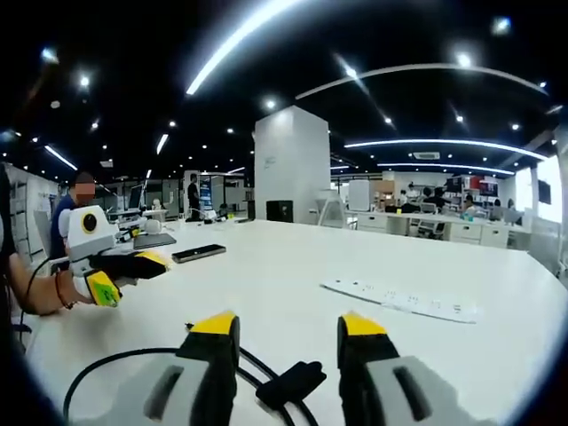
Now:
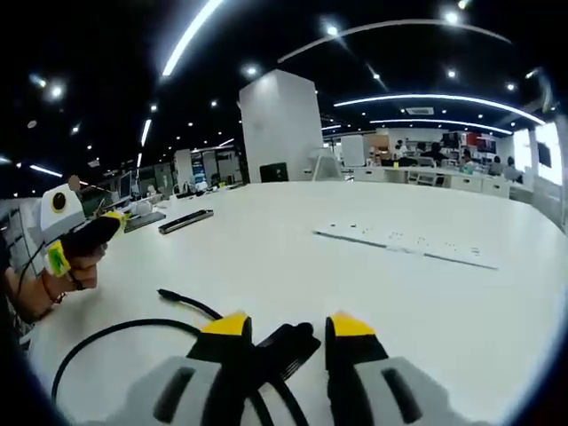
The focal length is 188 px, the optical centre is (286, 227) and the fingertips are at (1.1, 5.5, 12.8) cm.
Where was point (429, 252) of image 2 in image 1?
[415, 310]
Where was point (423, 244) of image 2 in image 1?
[412, 302]
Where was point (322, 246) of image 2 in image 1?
[327, 300]
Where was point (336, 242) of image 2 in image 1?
[339, 297]
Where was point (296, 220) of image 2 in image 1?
[304, 271]
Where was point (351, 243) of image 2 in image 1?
[352, 299]
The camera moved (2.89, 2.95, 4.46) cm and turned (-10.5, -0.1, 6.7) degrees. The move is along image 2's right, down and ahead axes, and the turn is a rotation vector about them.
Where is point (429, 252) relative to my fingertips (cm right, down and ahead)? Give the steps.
Same point in image 1: (415, 310)
Lens distortion: too large to triangulate
Depth ≈ 18.6 cm
Right of the camera ≈ 18.2 cm
Down from the camera ≈ 3.2 cm
From the fingertips = (right, down, depth) − fingertips = (18.2, 3.2, 18.6) − (1.1, 5.5, 12.8) = (17.1, -2.3, 5.8) cm
If I closed now, would that point be between the fingertips? no
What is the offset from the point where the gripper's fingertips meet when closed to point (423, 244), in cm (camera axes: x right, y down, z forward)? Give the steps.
Same point in image 1: (412, 302)
Lens distortion: too large to triangulate
Depth ≈ 20.6 cm
Right of the camera ≈ 18.9 cm
Down from the camera ≈ 2.4 cm
From the fingertips = (right, down, depth) − fingertips = (18.9, 2.4, 20.6) − (1.1, 5.5, 12.8) = (17.8, -3.1, 7.8) cm
If I closed now, would that point be between the fingertips? no
